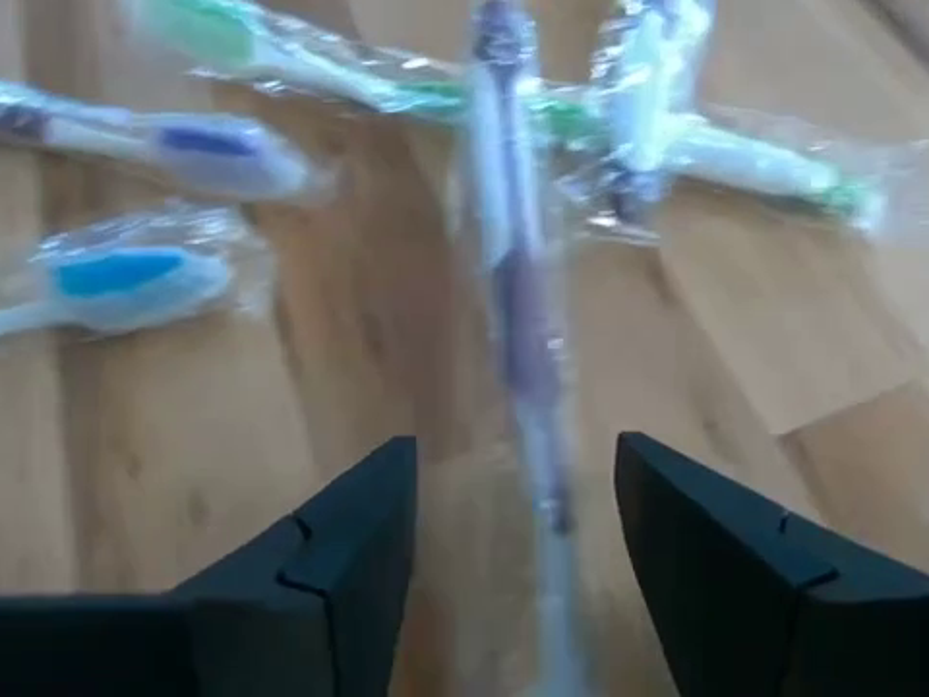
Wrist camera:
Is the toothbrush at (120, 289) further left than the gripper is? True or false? True.
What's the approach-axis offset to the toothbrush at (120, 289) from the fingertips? Approximately 1.7 centimeters.
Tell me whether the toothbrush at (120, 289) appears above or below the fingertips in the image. Above.
